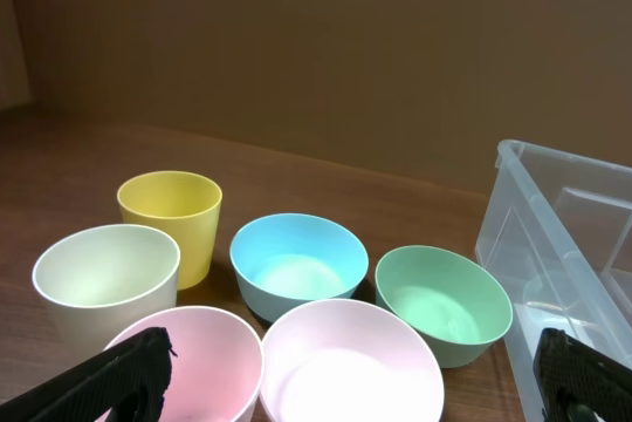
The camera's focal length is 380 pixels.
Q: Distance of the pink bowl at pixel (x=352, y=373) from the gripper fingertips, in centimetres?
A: 20 cm in a straight line.
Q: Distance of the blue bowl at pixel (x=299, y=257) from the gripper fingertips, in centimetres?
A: 30 cm in a straight line.
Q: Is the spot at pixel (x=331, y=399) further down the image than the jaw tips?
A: Yes.
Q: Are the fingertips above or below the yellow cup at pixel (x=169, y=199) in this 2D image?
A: In the 2D image, the fingertips are below the yellow cup at pixel (x=169, y=199).
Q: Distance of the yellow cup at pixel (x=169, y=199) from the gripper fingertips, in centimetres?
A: 29 cm in a straight line.
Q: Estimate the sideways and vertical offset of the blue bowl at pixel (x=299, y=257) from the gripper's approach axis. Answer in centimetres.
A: It's 6 cm left and 14 cm down in the gripper's frame.
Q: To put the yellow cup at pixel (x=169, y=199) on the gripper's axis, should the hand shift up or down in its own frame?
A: Go down.
